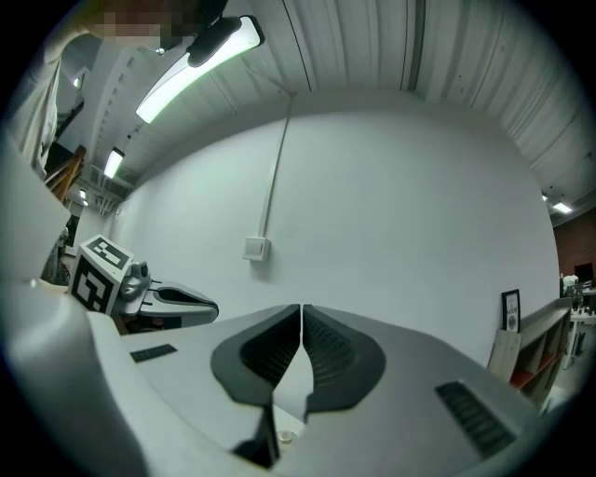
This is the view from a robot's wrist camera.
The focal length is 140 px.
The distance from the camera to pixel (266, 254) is 51cm.
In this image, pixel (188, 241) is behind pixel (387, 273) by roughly 28cm.
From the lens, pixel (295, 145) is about 64cm away.
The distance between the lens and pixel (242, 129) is 84cm.
